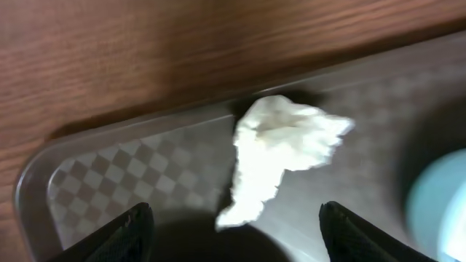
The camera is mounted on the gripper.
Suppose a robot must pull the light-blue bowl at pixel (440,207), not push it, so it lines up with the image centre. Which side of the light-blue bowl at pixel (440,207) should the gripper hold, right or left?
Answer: left
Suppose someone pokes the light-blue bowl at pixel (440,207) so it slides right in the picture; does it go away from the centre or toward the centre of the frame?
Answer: away from the centre
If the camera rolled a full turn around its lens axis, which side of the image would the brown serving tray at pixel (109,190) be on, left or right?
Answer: left
